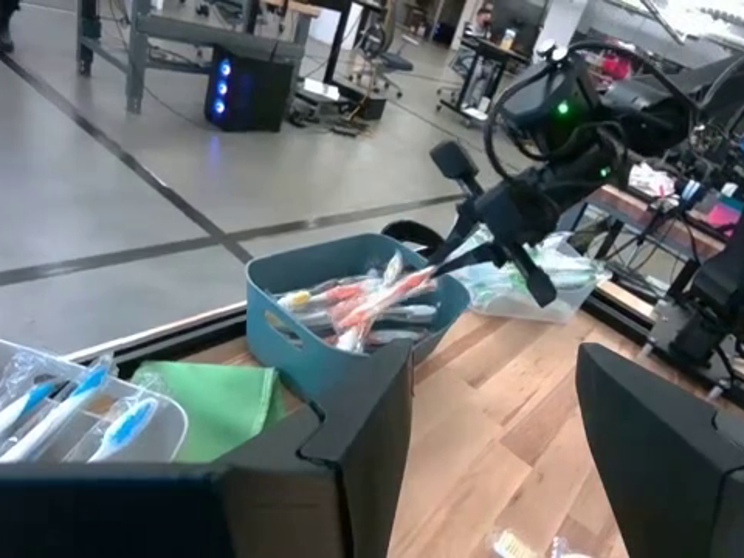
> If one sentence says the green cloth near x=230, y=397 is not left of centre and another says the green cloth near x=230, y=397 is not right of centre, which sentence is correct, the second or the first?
the second
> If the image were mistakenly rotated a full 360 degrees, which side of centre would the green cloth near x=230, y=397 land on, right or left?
left
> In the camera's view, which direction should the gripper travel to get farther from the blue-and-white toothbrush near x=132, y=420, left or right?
right
